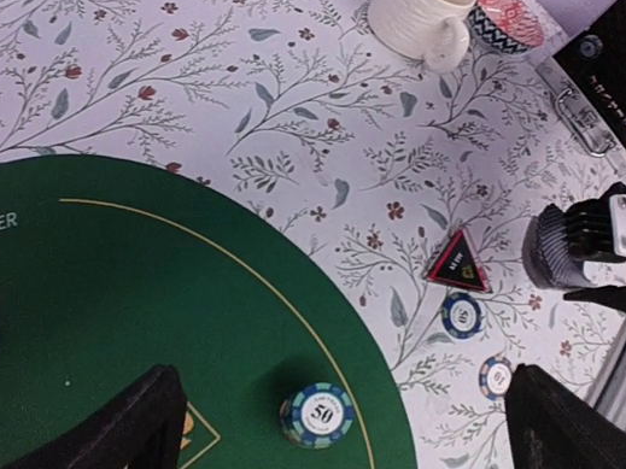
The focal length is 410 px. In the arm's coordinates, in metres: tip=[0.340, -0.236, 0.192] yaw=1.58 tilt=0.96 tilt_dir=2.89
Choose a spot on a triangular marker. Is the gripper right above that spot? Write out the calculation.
Triangular marker: at (456, 268)
Going straight down, the gripper lands at: (251, 380)
Error right in the image: about 0.165 m
Error up in the image: about 0.093 m
Image right, in the arm's axes = (cos(yaw), sin(yaw)) = (cos(1.58), sin(1.58)) = (-0.009, 1.000)
Image up, in the arm's axes = (-sin(yaw), cos(yaw)) = (-1.000, -0.009)
Move = error right * image right + error up * image up = 0.165 * (-0.009, 1.000) + 0.093 * (-1.000, -0.009) = (-0.094, 0.164) m
Goal = tip + move = (0.340, -0.236) + (-0.094, 0.164) = (0.246, -0.072) m
Length of the move = sqrt((-0.094)^2 + 0.164^2) = 0.189 m
Lined up (within 0.02 m)? 0.189 >= 0.02, so no
